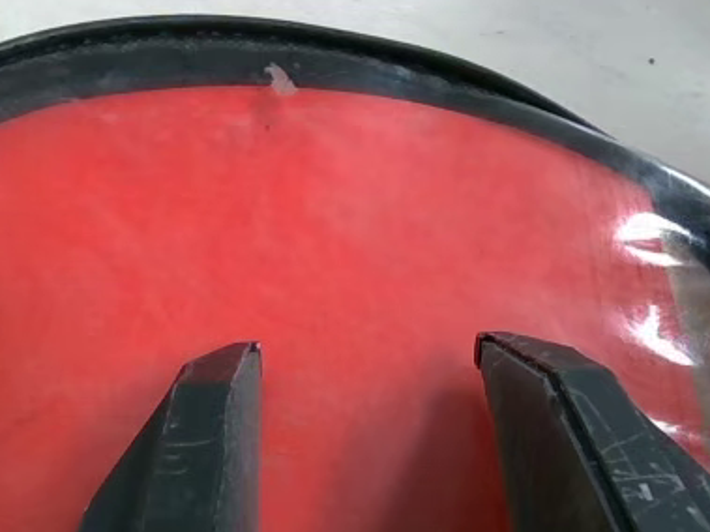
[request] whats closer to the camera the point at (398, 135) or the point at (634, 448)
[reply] the point at (634, 448)
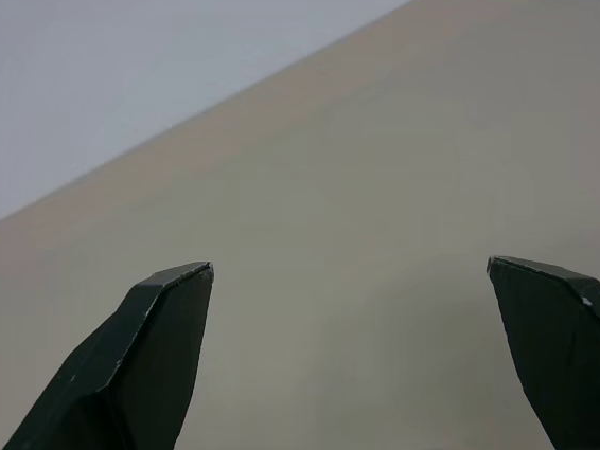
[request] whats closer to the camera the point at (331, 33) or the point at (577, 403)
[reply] the point at (577, 403)
